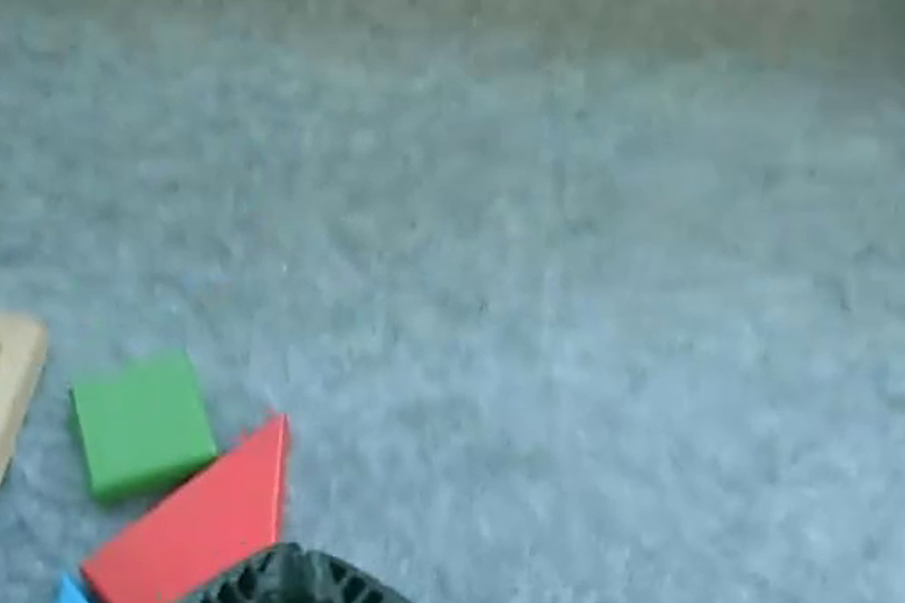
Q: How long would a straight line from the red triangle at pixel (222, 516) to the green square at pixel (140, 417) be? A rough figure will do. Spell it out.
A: Four centimetres.
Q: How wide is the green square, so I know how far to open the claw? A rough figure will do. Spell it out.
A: Three centimetres.
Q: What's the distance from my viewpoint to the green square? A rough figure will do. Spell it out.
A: Twenty-two centimetres.
